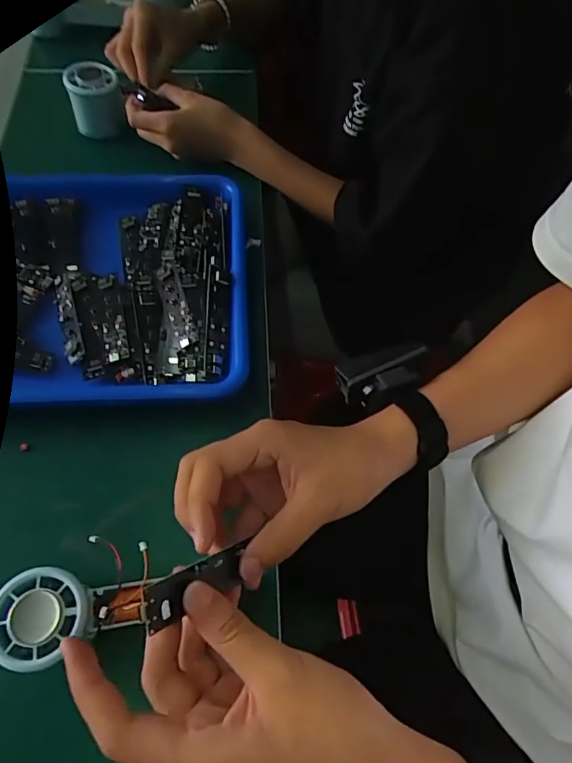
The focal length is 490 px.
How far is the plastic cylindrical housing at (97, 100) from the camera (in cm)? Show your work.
Edge pixels: (86, 61), (104, 140)
Physical span ≈ 9.0 cm
Span in the image = √((104 − 86)² + (140 − 61)²) = 81 px
Distance from the camera = focal length × physical span / span in the image = 490 × 9.0 / 81 = 54.4 cm
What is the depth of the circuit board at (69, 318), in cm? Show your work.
Edge pixels: (66, 271), (72, 365)
Physical span ≈ 8.4 cm
Span in the image = √((72 − 66)² + (365 − 271)²) = 94 px
Distance from the camera = focal length × physical span / span in the image = 490 × 8.4 / 94 = 43.8 cm
